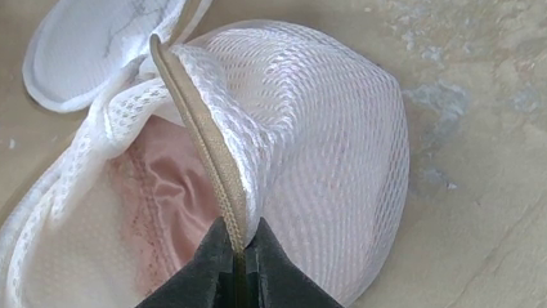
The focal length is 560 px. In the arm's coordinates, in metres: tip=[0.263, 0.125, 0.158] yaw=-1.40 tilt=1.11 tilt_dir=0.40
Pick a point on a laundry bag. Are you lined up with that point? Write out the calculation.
Laundry bag: at (245, 125)
Spot straight below the gripper: (364, 243)
Error right in the picture ≈ 0.006 m, ignoring height (the point only appears left of the landing spot because of the viewpoint)
Error up in the picture ≈ 0.025 m
Picture right, in the arm's axes = (cos(yaw), sin(yaw)) = (cos(-1.40), sin(-1.40)) = (0.170, -0.985)
Picture up, in the arm's axes = (-sin(yaw), cos(yaw)) = (0.985, 0.170)
Move = error right · picture right + error up · picture up = 0.006 · (0.170, -0.985) + 0.025 · (0.985, 0.170) = (0.026, -0.002) m
New position = tip + move = (0.263, 0.125) + (0.026, -0.002) = (0.289, 0.123) m
Length of the move = √(0.026² + (-0.002)²) = 0.026 m
Lined up (within 0.02 m)? 0.026 ≥ 0.02, so no
